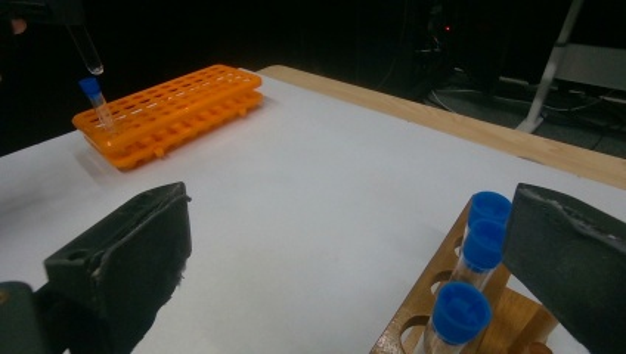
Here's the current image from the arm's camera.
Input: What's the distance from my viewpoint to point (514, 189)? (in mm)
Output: 325
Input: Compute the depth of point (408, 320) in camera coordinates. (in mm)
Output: 142
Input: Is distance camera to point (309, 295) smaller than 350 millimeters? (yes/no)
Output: yes
